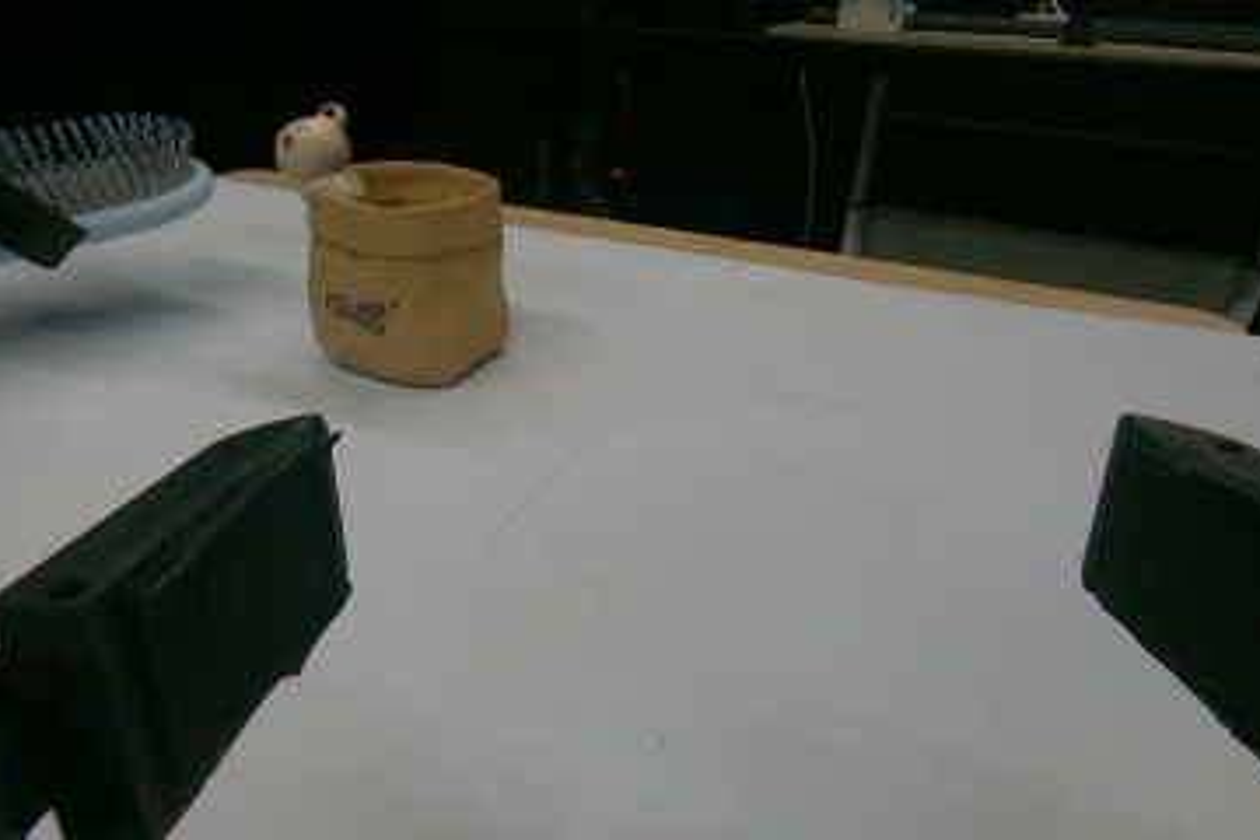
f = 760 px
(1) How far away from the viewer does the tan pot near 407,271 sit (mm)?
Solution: 291 mm.
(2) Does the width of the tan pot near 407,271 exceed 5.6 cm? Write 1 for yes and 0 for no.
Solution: 1
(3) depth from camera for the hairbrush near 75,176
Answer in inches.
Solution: 13.7 in.
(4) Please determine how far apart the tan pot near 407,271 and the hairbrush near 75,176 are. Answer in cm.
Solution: 18.9 cm.
